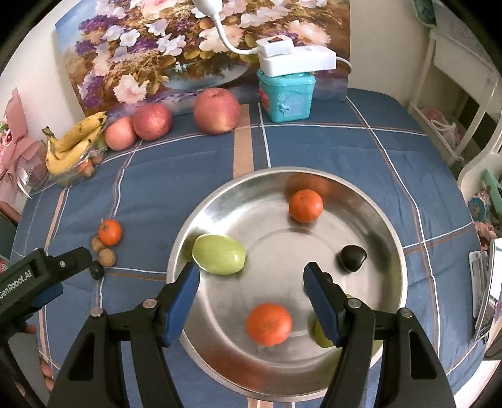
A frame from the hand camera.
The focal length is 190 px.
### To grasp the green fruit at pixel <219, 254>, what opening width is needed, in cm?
5.1 cm

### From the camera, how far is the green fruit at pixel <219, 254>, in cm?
16.7 cm

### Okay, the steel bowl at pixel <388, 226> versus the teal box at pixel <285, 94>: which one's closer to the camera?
The steel bowl

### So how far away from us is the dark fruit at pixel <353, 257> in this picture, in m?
0.167 m

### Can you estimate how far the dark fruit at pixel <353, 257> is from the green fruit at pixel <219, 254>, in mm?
130 mm

